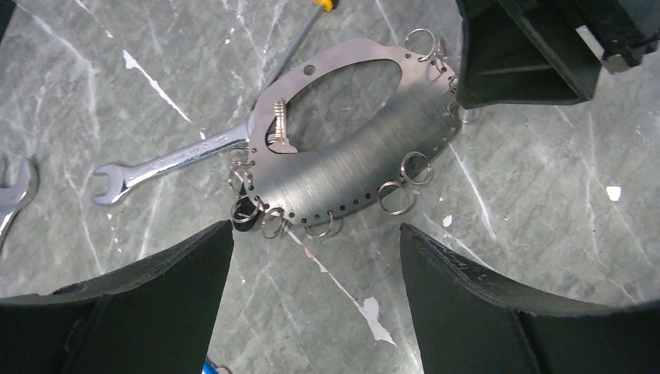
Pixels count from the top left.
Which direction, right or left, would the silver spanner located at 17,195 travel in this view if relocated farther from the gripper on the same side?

Left.

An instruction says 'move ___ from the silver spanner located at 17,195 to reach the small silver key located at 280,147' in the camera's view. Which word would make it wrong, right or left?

Left.

